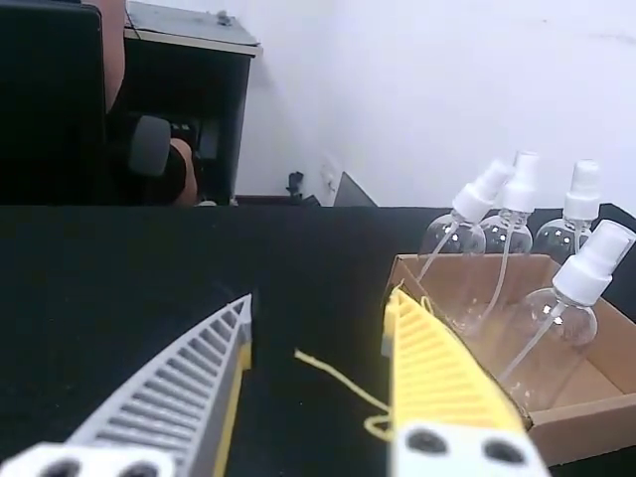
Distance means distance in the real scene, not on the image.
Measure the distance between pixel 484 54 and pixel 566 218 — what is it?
792 mm

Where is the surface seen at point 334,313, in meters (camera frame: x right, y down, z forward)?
(0.023, 0.066, 0.376)

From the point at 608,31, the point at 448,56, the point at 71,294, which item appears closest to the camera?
the point at 71,294

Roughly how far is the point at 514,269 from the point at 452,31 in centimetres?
94.8

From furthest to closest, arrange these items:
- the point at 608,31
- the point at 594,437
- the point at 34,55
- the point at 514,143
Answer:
the point at 514,143, the point at 608,31, the point at 34,55, the point at 594,437

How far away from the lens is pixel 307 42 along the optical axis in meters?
1.927

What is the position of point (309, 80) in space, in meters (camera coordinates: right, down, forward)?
(0.013, -0.675, 2.000)

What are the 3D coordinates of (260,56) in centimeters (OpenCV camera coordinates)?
(-19.8, -77.1, 196.6)

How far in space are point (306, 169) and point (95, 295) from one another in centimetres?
188.6

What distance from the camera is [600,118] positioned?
763 mm

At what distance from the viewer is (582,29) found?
0.789 metres

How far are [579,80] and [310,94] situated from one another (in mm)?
1361

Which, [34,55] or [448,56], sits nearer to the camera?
[34,55]

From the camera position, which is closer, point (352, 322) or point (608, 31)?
point (352, 322)

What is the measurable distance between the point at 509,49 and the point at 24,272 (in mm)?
975

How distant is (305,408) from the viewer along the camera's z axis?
28.9 cm

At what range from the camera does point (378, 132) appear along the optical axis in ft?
4.923

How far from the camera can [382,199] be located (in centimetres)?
147.7

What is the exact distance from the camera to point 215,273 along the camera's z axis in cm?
39.3

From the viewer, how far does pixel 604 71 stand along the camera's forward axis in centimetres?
75.4

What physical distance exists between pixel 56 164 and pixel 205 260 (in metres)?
0.368

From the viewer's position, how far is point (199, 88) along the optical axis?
2.014 meters

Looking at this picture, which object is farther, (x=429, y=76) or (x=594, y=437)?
(x=429, y=76)
